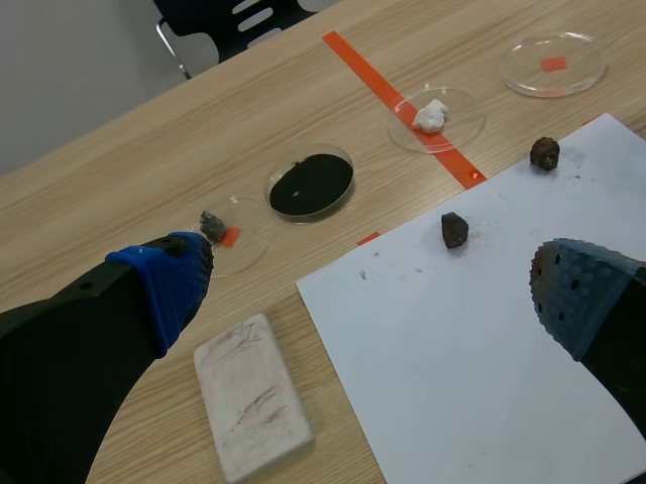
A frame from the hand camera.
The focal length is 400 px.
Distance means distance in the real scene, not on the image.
> Can you measure the spot at (320, 318) to the spot at (343, 144)? No need to be exact. Reply in plain English.
A straight line from the spot at (320, 318) to the spot at (343, 144) would be 19 cm long.
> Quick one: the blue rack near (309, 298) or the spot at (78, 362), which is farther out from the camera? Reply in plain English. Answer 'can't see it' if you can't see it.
can't see it
> Does the spot at (571, 127) lie farther from the camera than the pale slab? Answer yes or no. Answer 'can't see it' if you can't see it.
yes
> Between the spot at (567, 447) and the dark stone near (454, 231), what's closest to the camera? Reply in plain English. Answer 'can't see it' if you can't see it.
The nearer to the camera, of the spot at (567, 447) and the dark stone near (454, 231), is the spot at (567, 447).
> Give the pixel coordinates of a red square. Answer 'can't see it' if you can't see it.
(552, 64)
